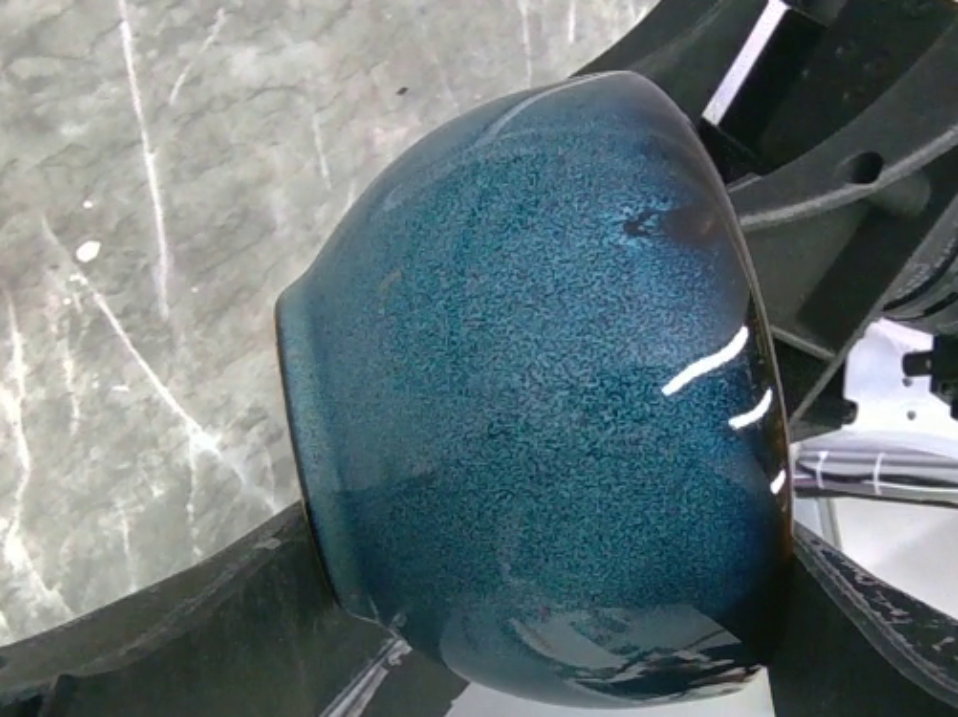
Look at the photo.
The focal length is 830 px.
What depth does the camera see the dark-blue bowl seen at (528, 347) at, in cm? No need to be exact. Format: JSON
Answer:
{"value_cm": 11}
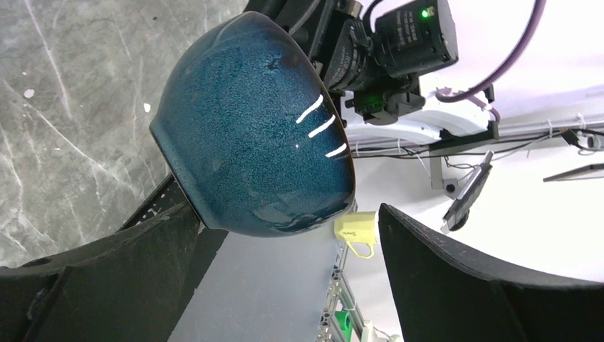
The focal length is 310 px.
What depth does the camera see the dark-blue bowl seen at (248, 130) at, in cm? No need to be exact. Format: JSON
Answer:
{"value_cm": 12}
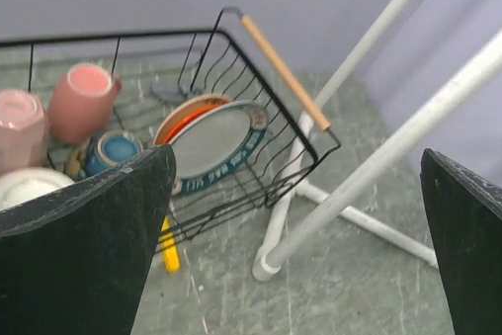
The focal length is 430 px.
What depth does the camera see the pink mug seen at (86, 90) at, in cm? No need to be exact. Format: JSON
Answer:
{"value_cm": 57}
